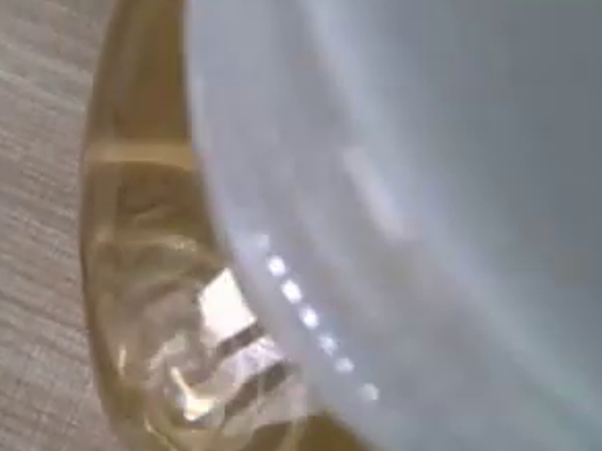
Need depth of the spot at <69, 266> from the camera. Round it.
18 cm.
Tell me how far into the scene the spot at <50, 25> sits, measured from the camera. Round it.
20 cm.
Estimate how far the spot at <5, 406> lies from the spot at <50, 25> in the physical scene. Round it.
11 cm.
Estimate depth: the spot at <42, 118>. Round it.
19 cm.
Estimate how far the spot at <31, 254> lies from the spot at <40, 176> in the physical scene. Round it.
2 cm.
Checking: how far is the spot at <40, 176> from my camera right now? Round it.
19 cm.
